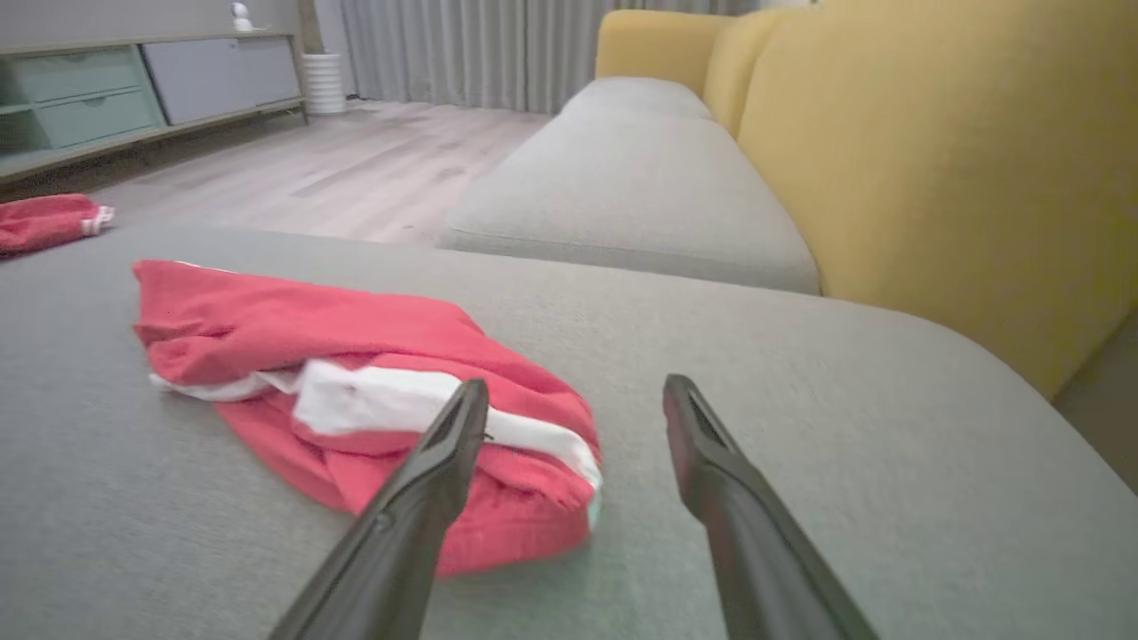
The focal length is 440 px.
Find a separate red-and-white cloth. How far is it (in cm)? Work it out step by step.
Position in the image: (330, 367)
Opposite edges: (306, 492), (423, 298)
Apparent size = sqrt((423 - 306)^2 + (492 - 298)^2) = 227 px
True size ≈ 11.6 cm
Distance from the camera = focal length * true size / apparent size = 440 * 11.6 / 227 = 22.5 cm
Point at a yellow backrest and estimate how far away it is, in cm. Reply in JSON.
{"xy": [938, 130], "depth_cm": 43.7}
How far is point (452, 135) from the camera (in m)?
2.596
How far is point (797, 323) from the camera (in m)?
0.370
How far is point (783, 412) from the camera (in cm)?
27.4
